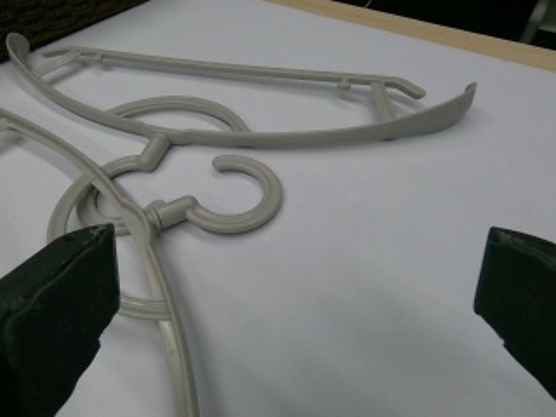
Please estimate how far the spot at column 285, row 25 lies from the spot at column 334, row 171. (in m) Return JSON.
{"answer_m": 0.225}
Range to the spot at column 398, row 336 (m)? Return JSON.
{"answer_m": 0.174}
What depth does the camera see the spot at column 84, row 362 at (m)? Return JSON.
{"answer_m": 0.073}
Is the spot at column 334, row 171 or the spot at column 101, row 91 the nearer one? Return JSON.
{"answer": "spot at column 334, row 171"}
